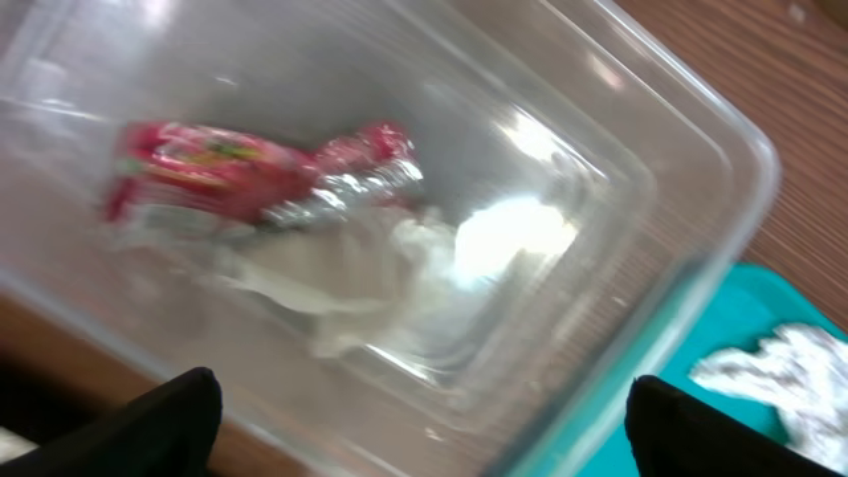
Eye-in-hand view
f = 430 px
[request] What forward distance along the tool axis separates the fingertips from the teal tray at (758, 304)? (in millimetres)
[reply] 149 millimetres.
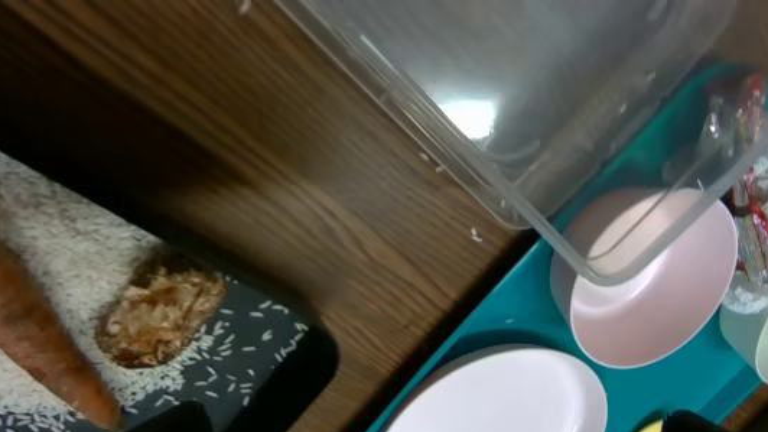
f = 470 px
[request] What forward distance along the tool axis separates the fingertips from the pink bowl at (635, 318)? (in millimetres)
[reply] 208 millimetres.
